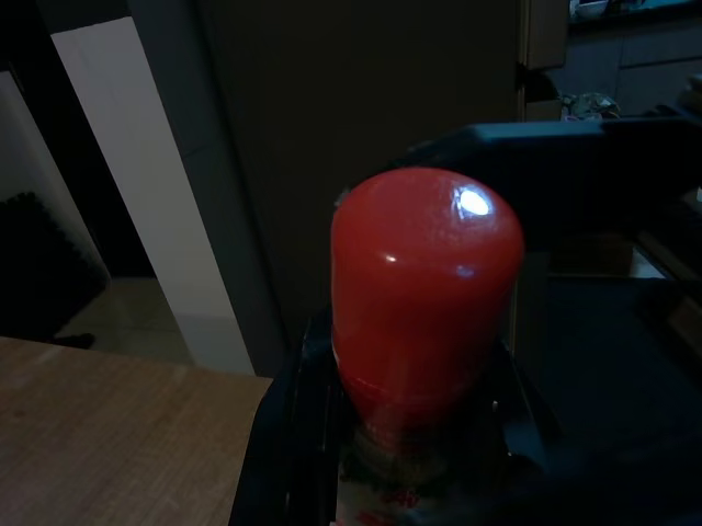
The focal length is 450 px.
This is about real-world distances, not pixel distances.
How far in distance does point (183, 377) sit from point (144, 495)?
113 millimetres

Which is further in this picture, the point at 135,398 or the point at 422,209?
the point at 135,398

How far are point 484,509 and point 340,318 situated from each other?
0.04m

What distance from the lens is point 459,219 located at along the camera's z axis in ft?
0.20

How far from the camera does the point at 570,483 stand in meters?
0.07

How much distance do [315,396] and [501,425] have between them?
0.099 ft

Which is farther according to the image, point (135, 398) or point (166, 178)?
point (166, 178)

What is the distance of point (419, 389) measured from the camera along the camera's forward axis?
0.213 feet

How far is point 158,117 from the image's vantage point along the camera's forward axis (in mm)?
664

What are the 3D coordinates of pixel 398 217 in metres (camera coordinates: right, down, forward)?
(0.006, -0.006, 0.061)

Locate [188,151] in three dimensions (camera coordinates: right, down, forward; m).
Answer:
(-0.267, -0.178, 0.715)

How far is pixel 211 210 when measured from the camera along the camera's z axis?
0.77 meters

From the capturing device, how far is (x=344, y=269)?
6.1 cm

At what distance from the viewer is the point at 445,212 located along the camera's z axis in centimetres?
6.2

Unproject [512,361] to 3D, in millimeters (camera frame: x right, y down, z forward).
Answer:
(29, 18, 83)

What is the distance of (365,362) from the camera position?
65 mm

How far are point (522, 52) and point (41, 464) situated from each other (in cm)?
73.2

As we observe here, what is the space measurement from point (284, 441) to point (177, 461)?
314 millimetres

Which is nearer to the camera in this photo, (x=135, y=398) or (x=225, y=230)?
(x=135, y=398)

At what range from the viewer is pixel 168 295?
811mm

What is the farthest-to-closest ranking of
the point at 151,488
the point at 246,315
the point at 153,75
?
the point at 246,315 → the point at 153,75 → the point at 151,488

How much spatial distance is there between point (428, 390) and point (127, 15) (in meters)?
0.69

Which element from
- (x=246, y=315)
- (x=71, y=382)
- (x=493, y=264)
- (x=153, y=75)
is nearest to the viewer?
(x=493, y=264)
